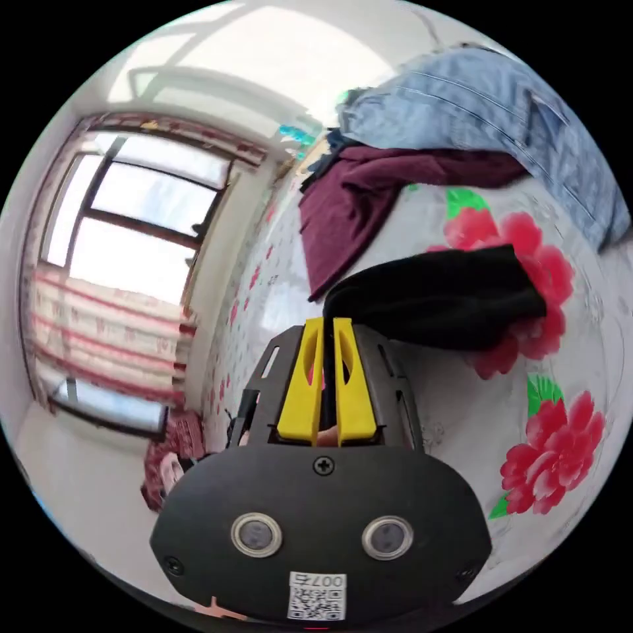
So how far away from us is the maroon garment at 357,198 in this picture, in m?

Around 0.332 m.

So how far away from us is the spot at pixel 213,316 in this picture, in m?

Around 1.549 m.

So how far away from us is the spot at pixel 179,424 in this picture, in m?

Around 1.399 m.

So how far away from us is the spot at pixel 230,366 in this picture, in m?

Around 0.963 m.

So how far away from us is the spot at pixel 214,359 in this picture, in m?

Around 1.500 m.

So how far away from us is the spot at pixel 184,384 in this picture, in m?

Around 1.494 m.

